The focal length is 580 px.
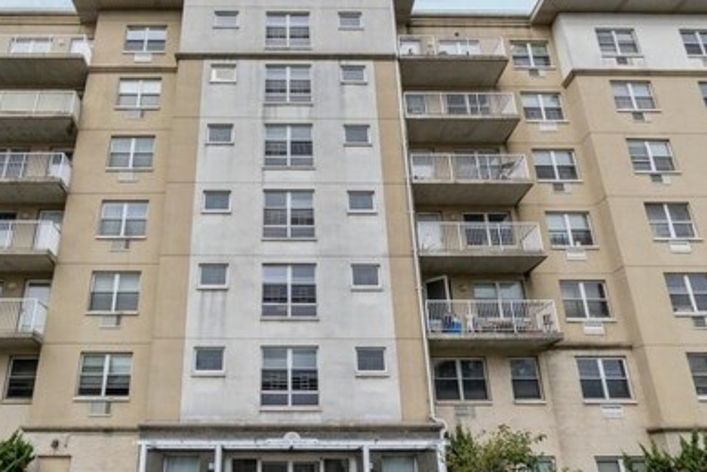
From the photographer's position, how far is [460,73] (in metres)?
24.1

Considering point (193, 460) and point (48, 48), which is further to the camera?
point (48, 48)

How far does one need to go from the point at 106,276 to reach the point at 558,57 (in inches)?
794

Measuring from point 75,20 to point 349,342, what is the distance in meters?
18.0

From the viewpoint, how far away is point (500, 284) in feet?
70.5

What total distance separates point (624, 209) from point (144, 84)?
18.5m

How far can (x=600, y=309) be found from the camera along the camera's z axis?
838 inches

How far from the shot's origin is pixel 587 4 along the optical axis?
83.0ft

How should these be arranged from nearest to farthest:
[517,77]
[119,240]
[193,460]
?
[193,460] → [119,240] → [517,77]

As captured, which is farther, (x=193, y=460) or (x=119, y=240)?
(x=119, y=240)

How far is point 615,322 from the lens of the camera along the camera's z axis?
2096cm

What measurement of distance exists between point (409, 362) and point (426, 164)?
770 centimetres

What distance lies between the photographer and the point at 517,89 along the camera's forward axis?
24.7 meters

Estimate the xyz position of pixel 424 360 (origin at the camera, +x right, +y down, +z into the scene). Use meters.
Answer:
(2.11, 3.84, 18.39)

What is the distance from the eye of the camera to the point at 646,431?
19576 mm

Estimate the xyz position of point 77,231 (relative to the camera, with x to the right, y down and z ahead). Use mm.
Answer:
(-9747, -166, 19435)

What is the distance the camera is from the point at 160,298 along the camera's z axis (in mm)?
18041

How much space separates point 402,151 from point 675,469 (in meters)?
12.5

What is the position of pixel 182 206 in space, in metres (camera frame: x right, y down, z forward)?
(-5.92, -1.04, 19.46)

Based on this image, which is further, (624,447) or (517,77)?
(517,77)

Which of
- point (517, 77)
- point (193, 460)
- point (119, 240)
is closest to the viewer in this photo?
point (193, 460)

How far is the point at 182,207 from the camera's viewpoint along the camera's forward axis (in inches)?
765

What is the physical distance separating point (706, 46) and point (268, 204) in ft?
63.0
